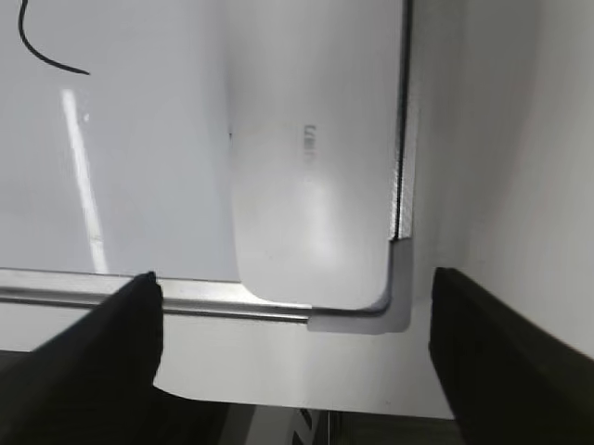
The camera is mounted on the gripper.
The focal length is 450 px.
[request] How much do the fingers need to go left or right to get in line with the blackboard located at (x=121, y=168)? Answer in a sentence.
[reply] The lateral move that lines the hand up with the blackboard located at (x=121, y=168) is 3.1 inches to the left.
[request] The smooth rounded white eraser located at (x=311, y=158), left or right of the fingertips, and how much? Answer in a sentence.
[reply] The arm's lateral step to align the jaws with the smooth rounded white eraser located at (x=311, y=158) is 0.3 inches to the right.
[request] Depth estimate for the smooth rounded white eraser located at (x=311, y=158), please. Answer in a sentence.
[reply] Measured from the camera, the smooth rounded white eraser located at (x=311, y=158) is 6.7 inches away.
[request] What's the along-axis gap between the gripper tips and the blackboard located at (x=121, y=168)? Answer in a sentence.
[reply] Measured along the approach axis, the fingertips are short of the blackboard located at (x=121, y=168) by 4.2 inches.
[request] camera view, up or down, to get the fingers pointed at the smooth rounded white eraser located at (x=311, y=158)
Answer in a sentence.
[reply] To point straight at the smooth rounded white eraser located at (x=311, y=158), the robot's hand shifts in its camera picture up.
